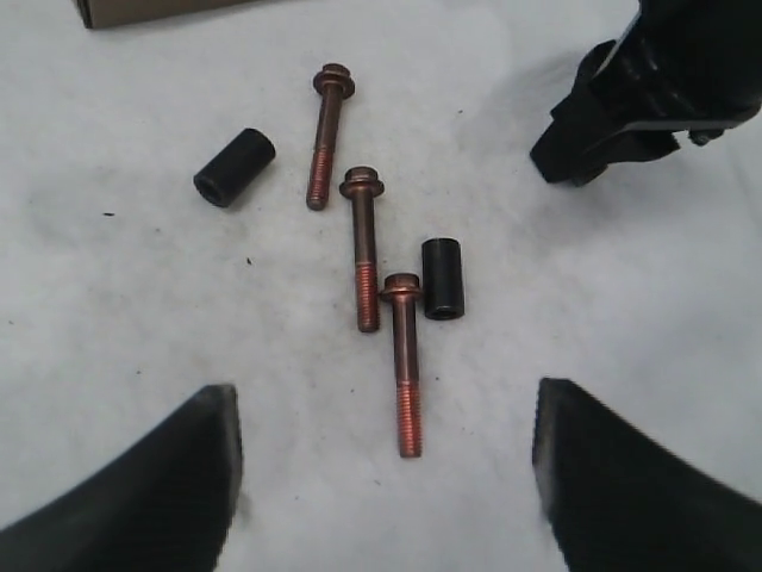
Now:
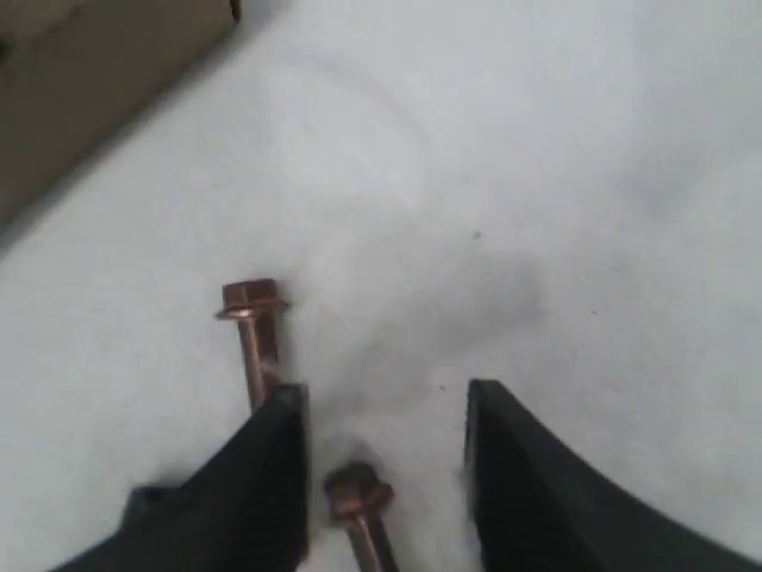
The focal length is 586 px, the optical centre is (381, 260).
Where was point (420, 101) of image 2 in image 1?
[453, 54]
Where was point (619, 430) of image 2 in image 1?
[532, 253]
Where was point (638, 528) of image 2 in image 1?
on the gripper
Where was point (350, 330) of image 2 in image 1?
[387, 141]
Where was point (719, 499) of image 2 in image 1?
[587, 314]
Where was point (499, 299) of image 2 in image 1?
[475, 161]
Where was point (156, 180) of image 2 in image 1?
[302, 32]
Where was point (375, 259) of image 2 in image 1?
[410, 114]
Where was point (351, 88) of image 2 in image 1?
[417, 34]
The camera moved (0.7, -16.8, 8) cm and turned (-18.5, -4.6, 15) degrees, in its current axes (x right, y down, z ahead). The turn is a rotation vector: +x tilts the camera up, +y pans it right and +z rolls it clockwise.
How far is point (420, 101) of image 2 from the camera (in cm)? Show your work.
In image 1: (453, 54)
Lens distortion: small
Corrected for the turn = (453, 54) rotated by (18.5, 4.6, -15) degrees = (424, -220)
Disparity in y = -220 − 101 = -321 px
Pixels from centre = -220 − 260 = -480 px
Depth = (focal length × move down − pixels from centre × move ahead) ÷ disparity = (586 × (-16.8) − (-480) × 8) ÷ (-321) = (-9844.8 − (-3840)) ÷ (-321) = -6004.8 ÷ (-321) = 18.7 cm
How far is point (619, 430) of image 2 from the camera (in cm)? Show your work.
In image 1: (532, 253)
Lens distortion: small
Corrected for the turn = (532, 253) rotated by (18.5, 4.6, -15) degrees = (562, 5)
Disparity in y = 5 − 430 = -425 px
Pixels from centre = 5 − 260 = -255 px
Depth = (focal length × move down − pixels from centre × move ahead) ÷ disparity = (586 × (-16.8) − (-255) × 8) ÷ (-425) = (-9844.8 − (-2040)) ÷ (-425) = -7804.8 ÷ (-425) = 18.4 cm
